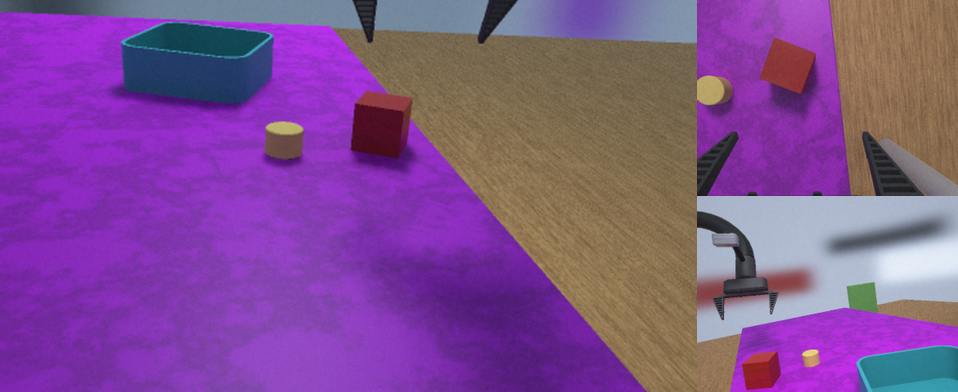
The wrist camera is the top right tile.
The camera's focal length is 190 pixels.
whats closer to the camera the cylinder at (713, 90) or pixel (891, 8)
the cylinder at (713, 90)
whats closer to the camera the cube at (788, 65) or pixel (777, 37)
the cube at (788, 65)
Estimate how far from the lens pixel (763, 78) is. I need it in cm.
about 23.9 centimeters
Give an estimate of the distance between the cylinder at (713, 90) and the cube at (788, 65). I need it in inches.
about 4.5 inches
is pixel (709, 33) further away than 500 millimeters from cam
no
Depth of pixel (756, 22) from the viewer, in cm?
about 28.8 centimeters
